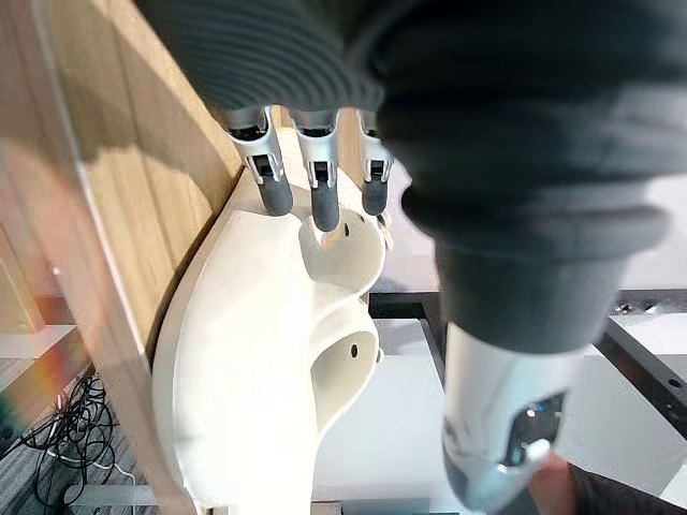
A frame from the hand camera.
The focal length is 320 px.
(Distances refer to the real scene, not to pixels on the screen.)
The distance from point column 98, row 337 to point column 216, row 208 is 8.4 cm.
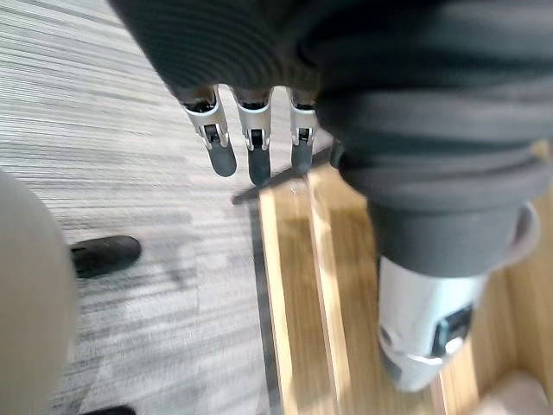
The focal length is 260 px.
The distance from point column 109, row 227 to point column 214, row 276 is 23.2 cm.
